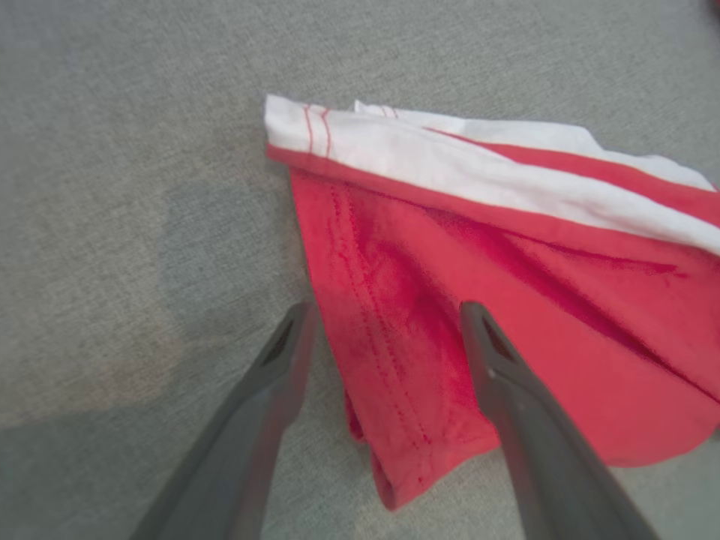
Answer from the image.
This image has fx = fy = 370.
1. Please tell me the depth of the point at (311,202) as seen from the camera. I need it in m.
About 0.140 m
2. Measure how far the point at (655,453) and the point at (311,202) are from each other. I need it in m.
About 0.209 m
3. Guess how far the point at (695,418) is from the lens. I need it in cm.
About 16.9 cm
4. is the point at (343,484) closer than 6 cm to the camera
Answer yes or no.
No
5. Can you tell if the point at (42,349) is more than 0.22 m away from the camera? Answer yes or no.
No
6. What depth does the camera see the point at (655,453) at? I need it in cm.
About 16.6 cm
